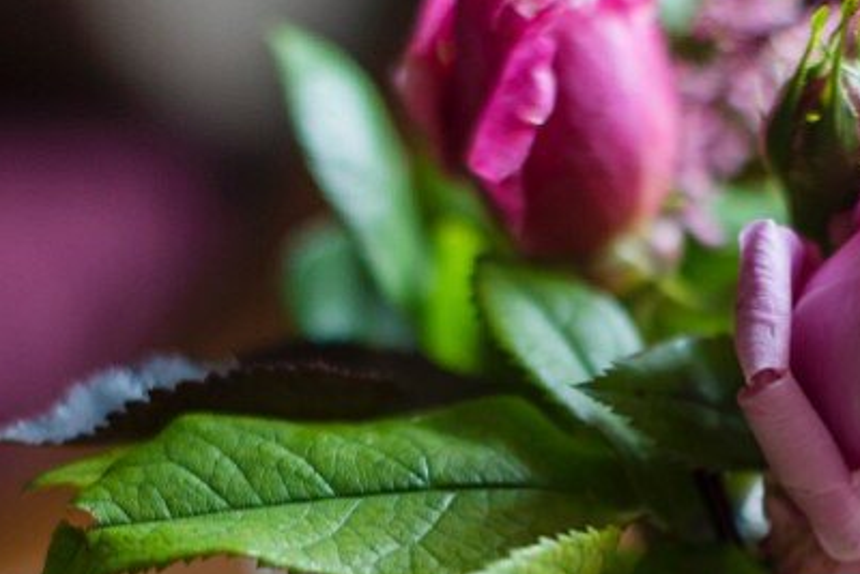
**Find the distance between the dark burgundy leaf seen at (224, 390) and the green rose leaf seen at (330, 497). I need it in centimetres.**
Roughly 2.7 cm

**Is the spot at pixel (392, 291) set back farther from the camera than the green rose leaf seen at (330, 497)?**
Yep

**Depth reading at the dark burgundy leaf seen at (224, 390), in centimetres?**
Roughly 39.6 cm

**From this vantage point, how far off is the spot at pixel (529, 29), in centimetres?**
Roughly 39.6 cm

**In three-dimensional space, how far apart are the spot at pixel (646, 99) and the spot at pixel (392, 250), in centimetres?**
Roughly 5.4 cm

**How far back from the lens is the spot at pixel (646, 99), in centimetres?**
Roughly 40.5 cm

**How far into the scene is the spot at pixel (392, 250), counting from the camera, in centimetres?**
Roughly 44.6 cm

